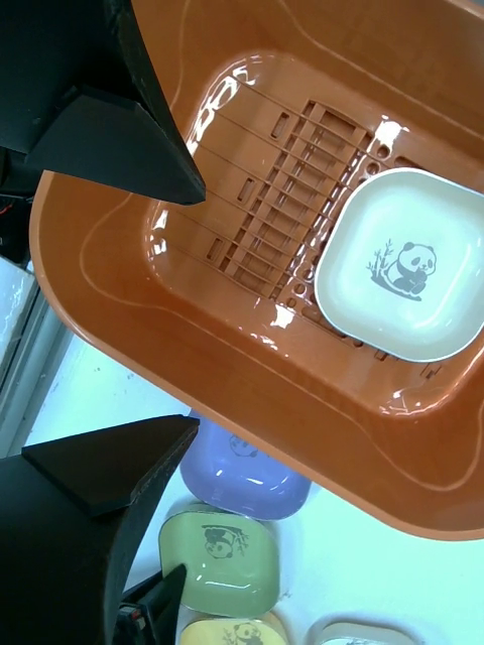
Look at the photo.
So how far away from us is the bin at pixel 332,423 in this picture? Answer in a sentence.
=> That's 33.6 centimeters.
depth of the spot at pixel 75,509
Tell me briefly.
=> 7.3 centimeters from the camera.
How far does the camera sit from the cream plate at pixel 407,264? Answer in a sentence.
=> The depth is 34.6 centimeters.
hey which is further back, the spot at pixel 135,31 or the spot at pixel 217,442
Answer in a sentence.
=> The spot at pixel 217,442 is more distant.
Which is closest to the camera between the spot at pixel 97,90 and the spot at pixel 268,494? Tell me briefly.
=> Going with the spot at pixel 97,90.
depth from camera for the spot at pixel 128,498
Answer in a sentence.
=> I'd say 7.9 centimeters.
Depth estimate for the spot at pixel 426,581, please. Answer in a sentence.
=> The spot at pixel 426,581 sits about 45.3 centimeters away.
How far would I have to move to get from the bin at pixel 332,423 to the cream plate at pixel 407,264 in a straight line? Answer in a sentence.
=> It comes to 15.4 centimeters.
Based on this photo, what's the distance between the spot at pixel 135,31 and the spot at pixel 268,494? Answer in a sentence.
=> I get 45.2 centimeters.
